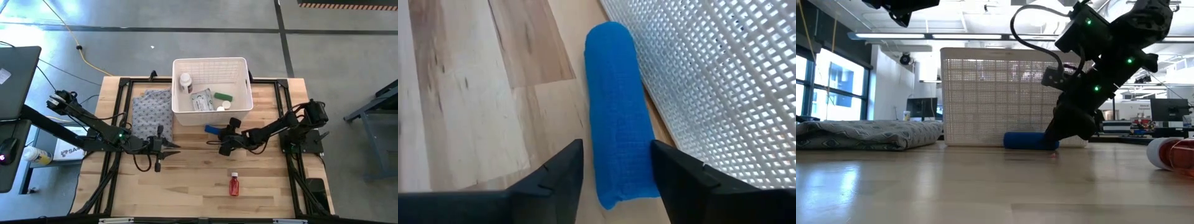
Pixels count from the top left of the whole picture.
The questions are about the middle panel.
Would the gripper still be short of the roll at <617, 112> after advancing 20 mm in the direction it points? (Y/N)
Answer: N
